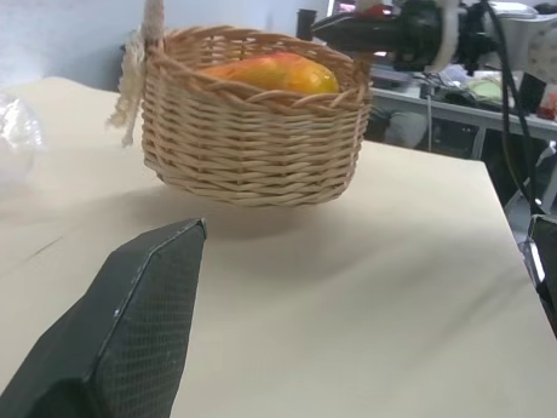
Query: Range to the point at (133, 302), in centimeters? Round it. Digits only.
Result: 7
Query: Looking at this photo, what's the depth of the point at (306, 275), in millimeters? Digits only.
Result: 367
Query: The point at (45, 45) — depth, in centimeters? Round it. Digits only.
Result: 85
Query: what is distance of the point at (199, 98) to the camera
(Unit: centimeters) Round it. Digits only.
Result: 35
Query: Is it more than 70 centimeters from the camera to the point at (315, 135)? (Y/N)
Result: N
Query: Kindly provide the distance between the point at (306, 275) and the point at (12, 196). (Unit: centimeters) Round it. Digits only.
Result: 27
